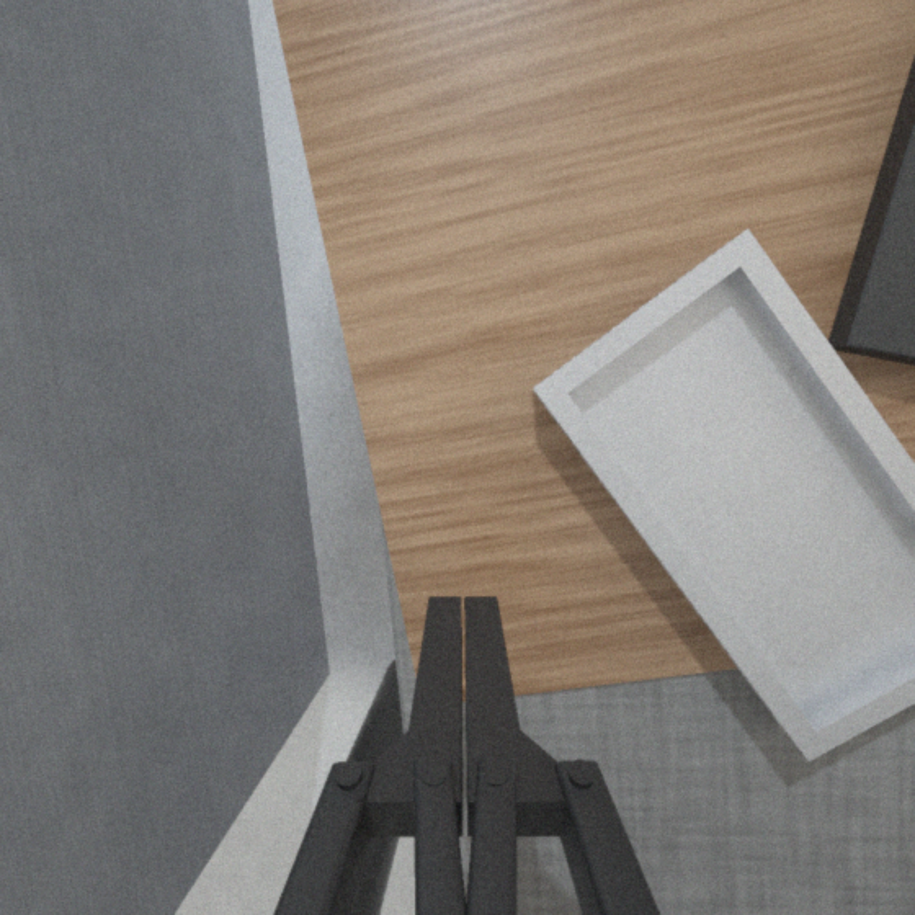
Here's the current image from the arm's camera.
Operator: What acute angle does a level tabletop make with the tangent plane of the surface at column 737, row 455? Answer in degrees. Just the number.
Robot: 0
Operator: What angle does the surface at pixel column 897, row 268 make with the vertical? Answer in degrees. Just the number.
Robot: 90
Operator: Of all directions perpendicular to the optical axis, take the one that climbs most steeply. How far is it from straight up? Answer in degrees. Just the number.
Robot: 81
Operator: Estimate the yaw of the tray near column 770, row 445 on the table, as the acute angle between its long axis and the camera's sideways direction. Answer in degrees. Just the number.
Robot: 53
